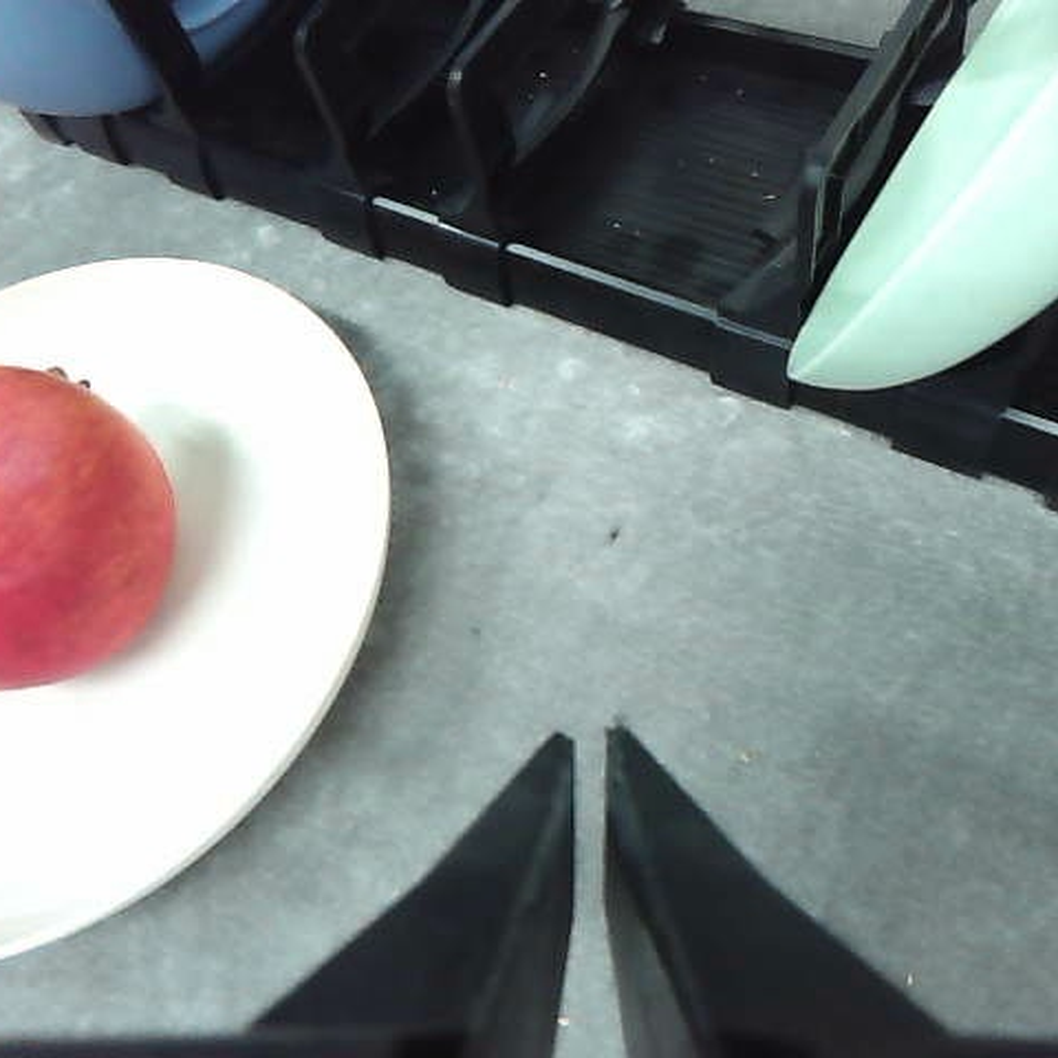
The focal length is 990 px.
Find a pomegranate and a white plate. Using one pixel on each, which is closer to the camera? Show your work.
Pomegranate: at (23, 508), depth ≈ 21.8 cm
White plate: at (23, 810), depth ≈ 25.1 cm
Comparison: 21.8 < 25.1
Closer: pomegranate
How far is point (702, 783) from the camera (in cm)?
22.4
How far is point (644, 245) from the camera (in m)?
0.29
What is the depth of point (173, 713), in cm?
25.6
